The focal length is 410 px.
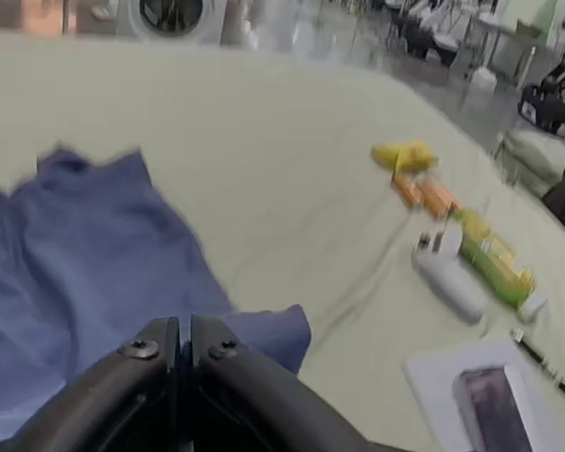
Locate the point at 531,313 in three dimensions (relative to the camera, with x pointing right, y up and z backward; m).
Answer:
(0.317, -0.121, -0.466)

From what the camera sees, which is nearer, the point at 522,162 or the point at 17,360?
the point at 17,360

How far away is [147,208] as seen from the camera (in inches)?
16.45

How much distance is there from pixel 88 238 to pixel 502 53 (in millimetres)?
6300

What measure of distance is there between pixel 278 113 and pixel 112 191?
426 mm

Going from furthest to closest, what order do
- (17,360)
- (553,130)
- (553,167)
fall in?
1. (553,130)
2. (553,167)
3. (17,360)

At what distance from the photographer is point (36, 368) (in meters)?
0.273

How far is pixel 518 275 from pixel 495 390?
0.158 meters

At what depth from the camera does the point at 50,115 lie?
554mm

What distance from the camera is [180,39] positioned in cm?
202.4

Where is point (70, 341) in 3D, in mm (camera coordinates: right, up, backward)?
(-168, -103, -302)

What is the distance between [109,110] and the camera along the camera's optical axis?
611mm

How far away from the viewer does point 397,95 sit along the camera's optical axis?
105.0 cm

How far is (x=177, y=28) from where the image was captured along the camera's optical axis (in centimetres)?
201.5

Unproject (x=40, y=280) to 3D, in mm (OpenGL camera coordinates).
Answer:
(-218, -59, -332)

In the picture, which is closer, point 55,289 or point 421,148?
point 55,289

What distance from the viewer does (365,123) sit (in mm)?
831

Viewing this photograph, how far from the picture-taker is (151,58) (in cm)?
85.4

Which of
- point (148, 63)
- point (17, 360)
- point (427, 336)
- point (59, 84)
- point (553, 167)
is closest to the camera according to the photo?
point (17, 360)

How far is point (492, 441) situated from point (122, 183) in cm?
46.1

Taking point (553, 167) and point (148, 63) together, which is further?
point (553, 167)

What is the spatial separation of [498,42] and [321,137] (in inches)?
230.83

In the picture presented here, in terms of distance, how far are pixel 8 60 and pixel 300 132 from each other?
24.80 inches
